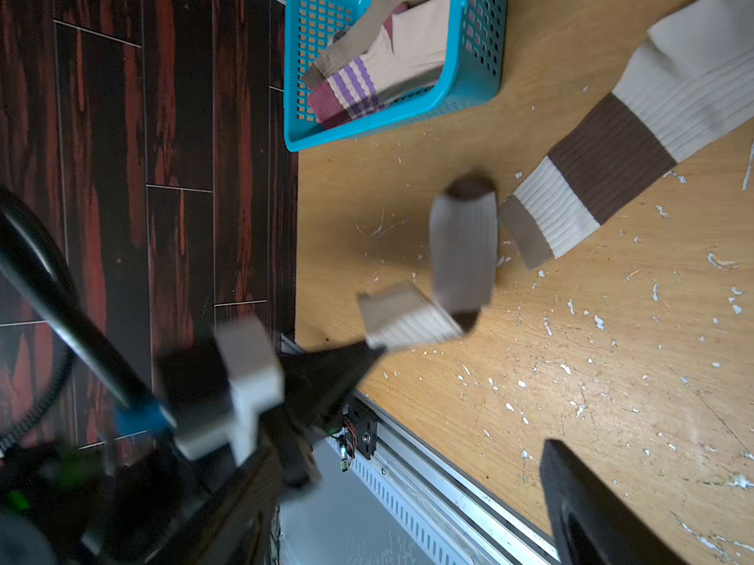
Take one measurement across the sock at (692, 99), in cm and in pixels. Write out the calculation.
Real size ~ 8.4 cm
Edges: (648, 30), (717, 138)
Apparent size = sqrt((717 - 648)**2 + (138 - 30)**2) = 128 px
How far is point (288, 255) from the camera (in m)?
0.812
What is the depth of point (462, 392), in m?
0.387
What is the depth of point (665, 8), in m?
0.237
